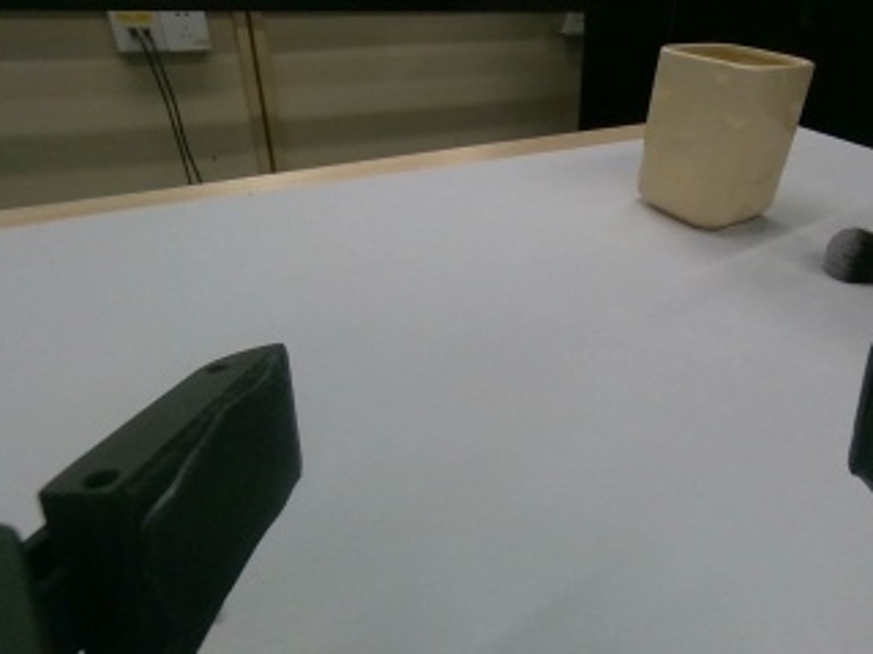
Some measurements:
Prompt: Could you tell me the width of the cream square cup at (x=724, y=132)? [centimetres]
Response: 9.7

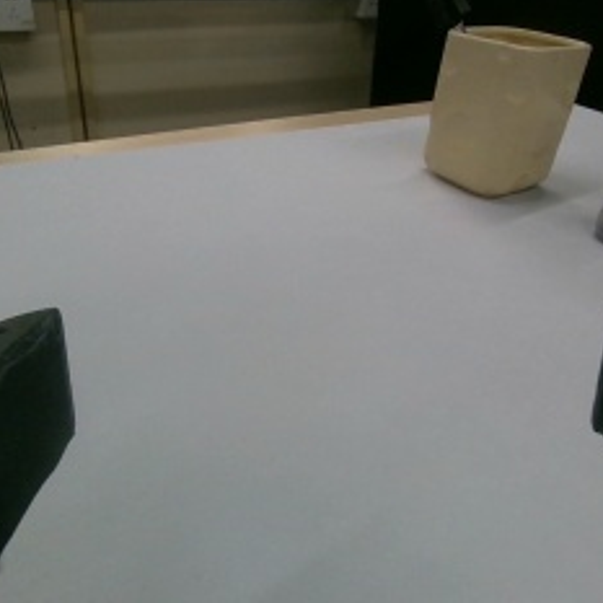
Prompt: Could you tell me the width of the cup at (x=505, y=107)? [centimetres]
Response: 9.6

